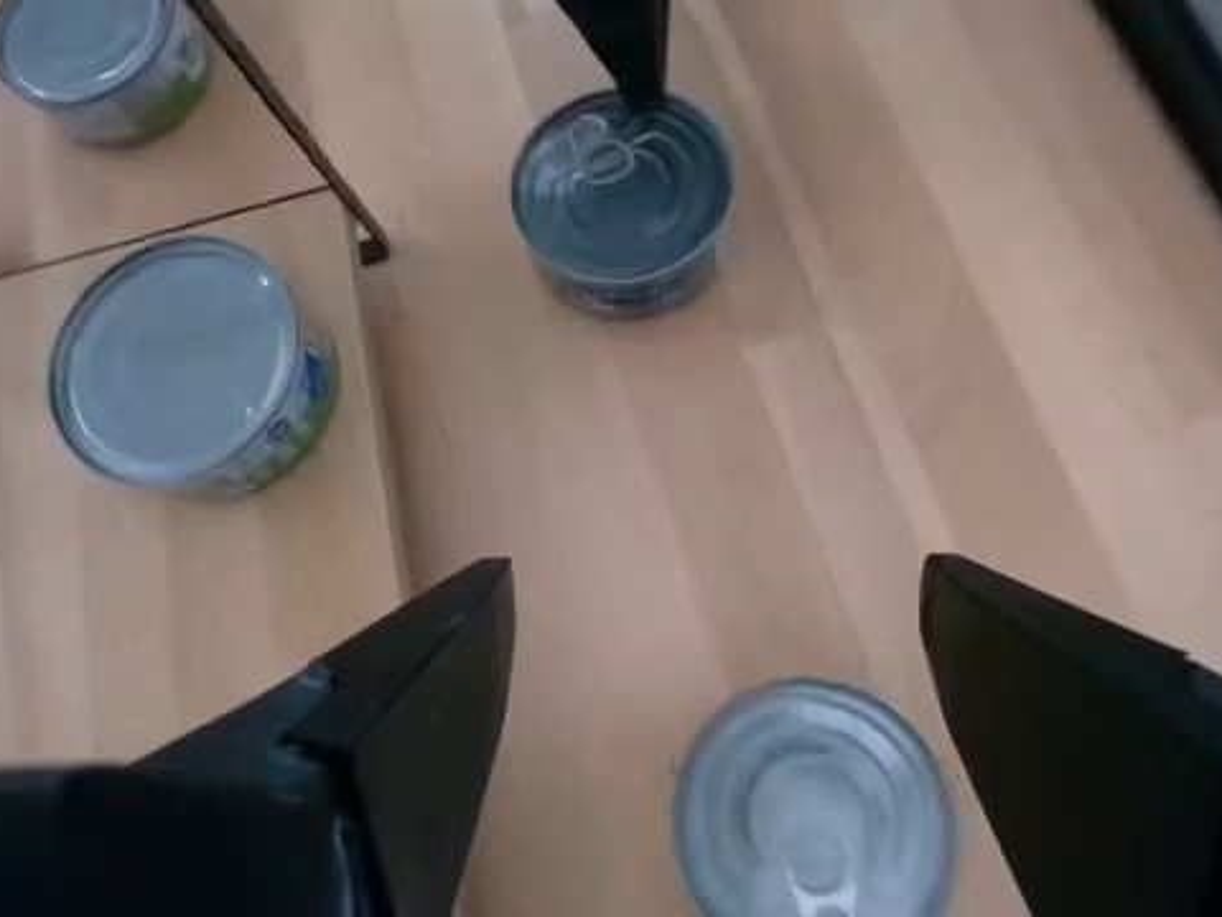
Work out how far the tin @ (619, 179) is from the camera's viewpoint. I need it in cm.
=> 32.5
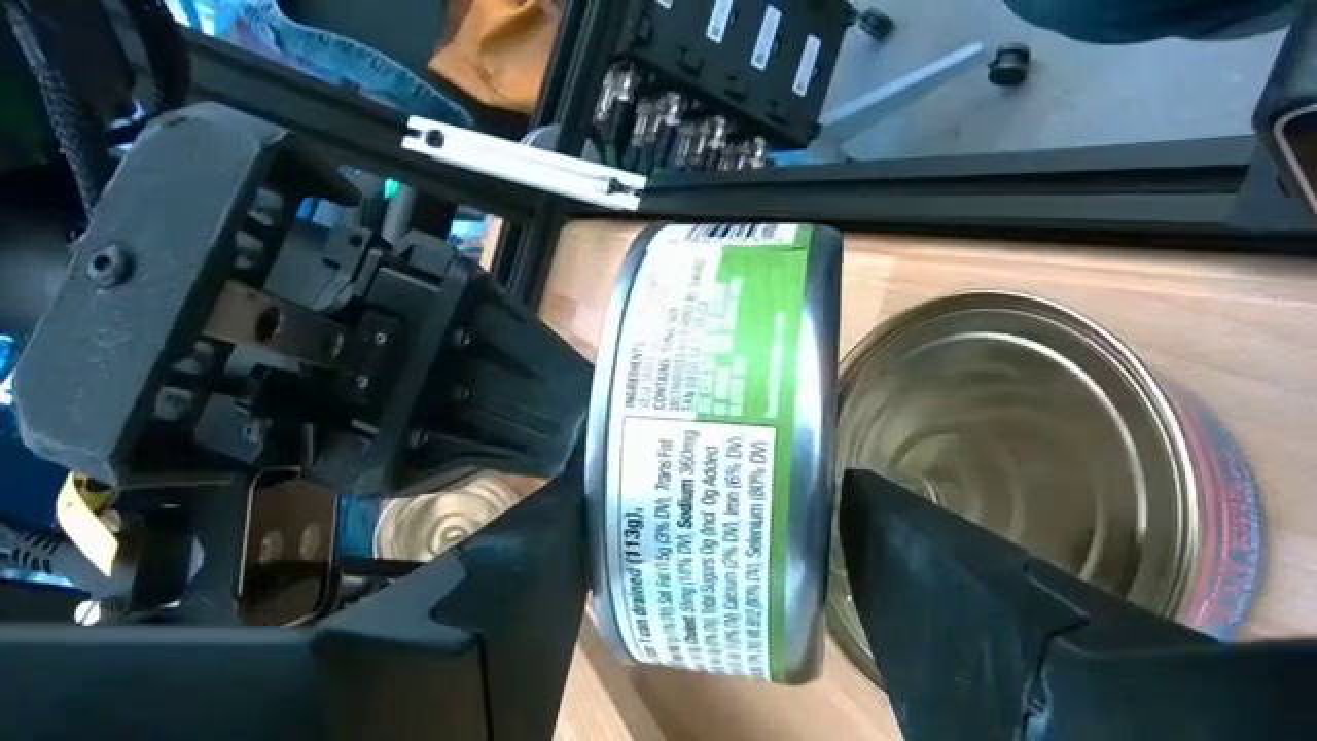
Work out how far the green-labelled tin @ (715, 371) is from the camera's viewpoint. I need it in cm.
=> 8.3
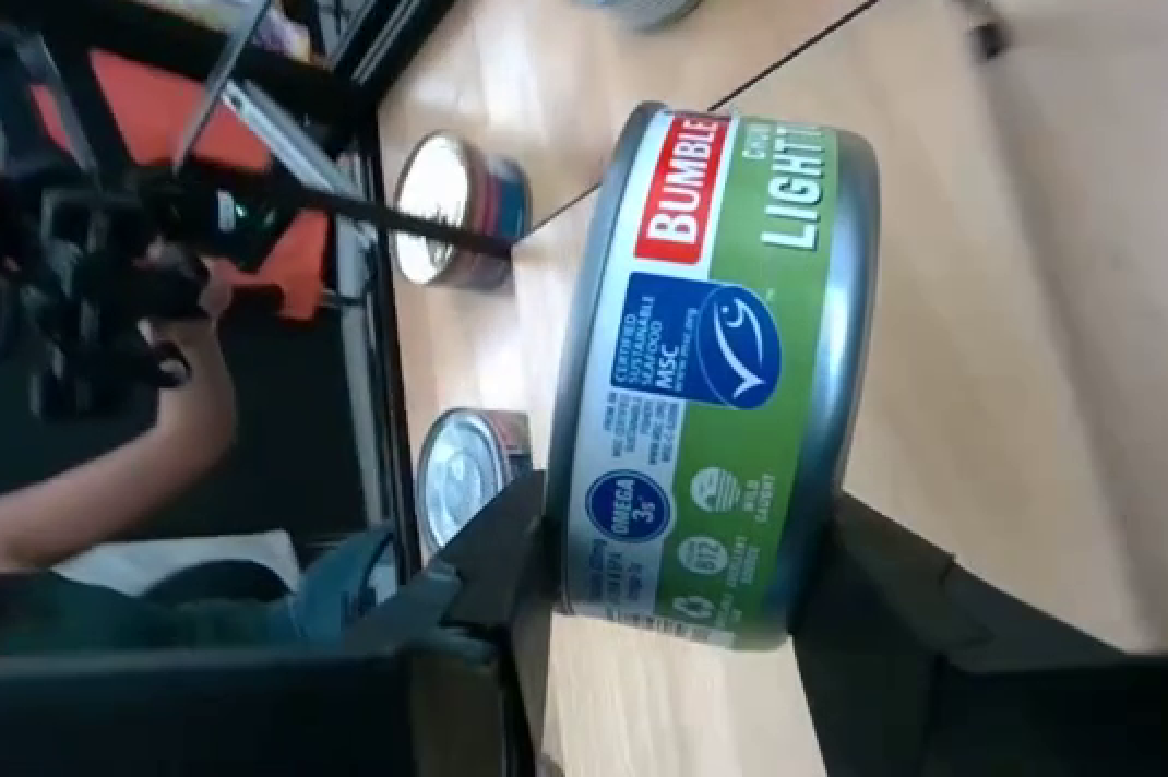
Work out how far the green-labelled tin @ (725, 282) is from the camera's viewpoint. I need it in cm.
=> 8.2
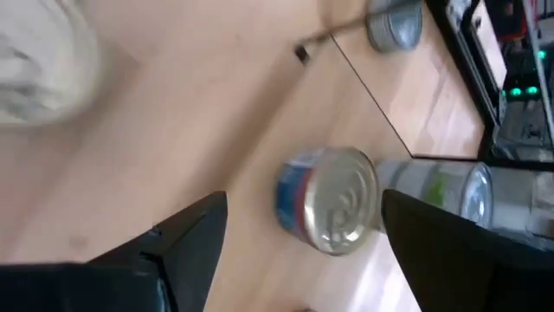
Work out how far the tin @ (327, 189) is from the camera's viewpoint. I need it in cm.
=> 21.7
